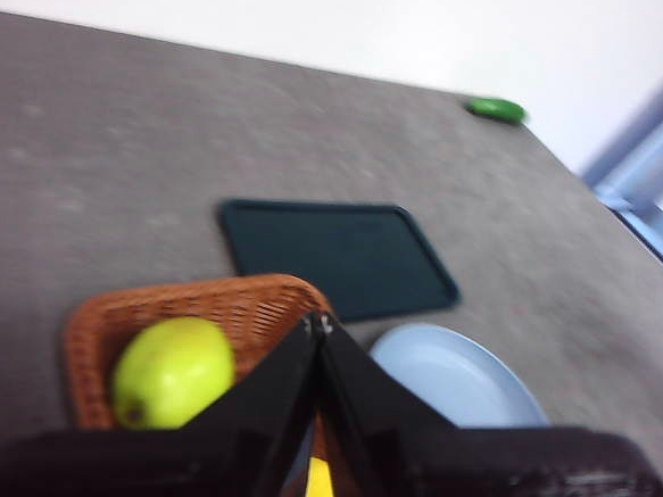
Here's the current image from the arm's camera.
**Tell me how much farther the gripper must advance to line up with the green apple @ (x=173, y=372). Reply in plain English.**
It's 14.4 centimetres.

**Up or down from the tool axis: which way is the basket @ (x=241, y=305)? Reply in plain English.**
Shift down.

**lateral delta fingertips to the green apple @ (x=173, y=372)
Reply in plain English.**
8.6 centimetres left, approximately.

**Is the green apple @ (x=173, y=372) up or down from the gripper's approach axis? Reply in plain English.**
The gripper should go down.

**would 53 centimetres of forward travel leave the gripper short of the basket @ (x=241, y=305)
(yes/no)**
No

